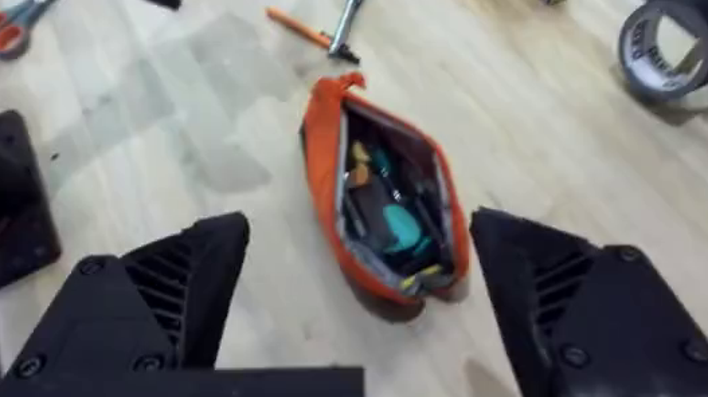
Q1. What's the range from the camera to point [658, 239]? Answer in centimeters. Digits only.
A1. 43.6

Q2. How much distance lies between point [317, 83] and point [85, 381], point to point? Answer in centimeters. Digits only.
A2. 37.5

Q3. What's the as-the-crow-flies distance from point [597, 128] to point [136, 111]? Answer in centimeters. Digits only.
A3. 48.8

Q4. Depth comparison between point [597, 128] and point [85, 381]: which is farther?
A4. point [597, 128]

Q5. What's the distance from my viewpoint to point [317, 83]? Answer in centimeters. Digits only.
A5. 44.9

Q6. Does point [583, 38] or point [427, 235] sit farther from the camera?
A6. point [583, 38]

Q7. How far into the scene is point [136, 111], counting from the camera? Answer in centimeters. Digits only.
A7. 53.8

